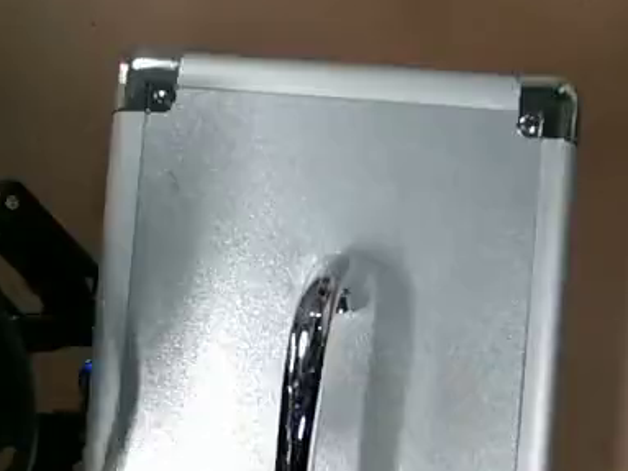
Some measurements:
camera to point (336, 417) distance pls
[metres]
Close to 0.21 m.
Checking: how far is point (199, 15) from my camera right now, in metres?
Its depth is about 0.38 m.
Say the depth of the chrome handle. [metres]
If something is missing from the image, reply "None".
Close to 0.16 m.
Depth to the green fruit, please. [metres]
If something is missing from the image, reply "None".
None
